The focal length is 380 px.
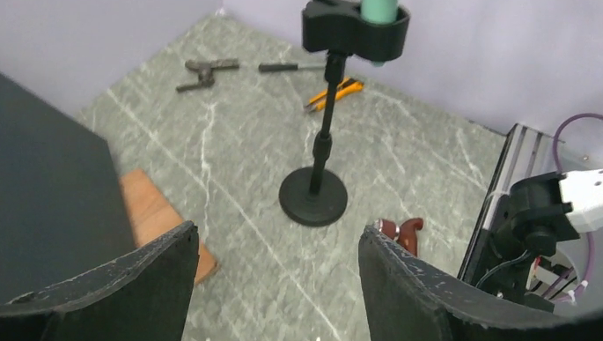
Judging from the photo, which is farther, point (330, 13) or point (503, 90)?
point (503, 90)

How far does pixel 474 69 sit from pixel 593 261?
378 mm

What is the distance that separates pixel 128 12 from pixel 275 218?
18.71 inches

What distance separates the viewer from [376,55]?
36.2cm

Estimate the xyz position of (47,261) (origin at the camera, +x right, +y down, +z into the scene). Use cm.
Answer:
(-24.5, 8.8, 35.6)

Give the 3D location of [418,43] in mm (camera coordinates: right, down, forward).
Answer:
(224, -242, 741)

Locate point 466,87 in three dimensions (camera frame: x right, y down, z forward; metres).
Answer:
(0.323, -0.161, 0.753)

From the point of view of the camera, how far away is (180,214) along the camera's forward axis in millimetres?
580

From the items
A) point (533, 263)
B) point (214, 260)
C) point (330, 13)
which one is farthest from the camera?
point (533, 263)

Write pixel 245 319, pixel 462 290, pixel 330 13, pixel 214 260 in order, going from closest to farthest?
pixel 462 290 < pixel 330 13 < pixel 245 319 < pixel 214 260

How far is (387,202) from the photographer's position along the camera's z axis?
625 millimetres

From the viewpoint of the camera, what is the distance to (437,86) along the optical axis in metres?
0.78

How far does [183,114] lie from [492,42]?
22.16 inches

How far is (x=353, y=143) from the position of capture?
69.6 cm

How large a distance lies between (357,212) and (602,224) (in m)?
0.31

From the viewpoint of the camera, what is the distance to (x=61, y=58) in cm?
62.4

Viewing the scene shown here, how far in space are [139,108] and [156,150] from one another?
0.358ft

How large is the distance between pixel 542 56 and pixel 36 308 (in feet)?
2.51

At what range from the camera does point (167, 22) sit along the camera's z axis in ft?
2.61

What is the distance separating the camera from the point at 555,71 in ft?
2.14

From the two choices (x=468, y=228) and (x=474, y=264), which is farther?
(x=468, y=228)

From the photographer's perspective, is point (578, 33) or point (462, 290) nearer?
point (462, 290)

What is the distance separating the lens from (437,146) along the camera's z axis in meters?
0.71
